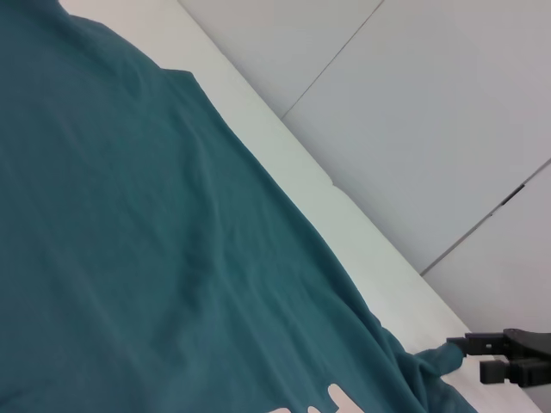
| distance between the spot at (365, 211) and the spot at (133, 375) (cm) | 70.2 |
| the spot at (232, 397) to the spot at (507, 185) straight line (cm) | 65.1 |
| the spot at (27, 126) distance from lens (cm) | 36.1 |
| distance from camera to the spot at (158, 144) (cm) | 49.0 |
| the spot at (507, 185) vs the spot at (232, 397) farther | spot at (507, 185) |
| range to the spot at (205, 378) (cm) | 29.2 |
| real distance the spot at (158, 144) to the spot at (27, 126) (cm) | 14.3 |
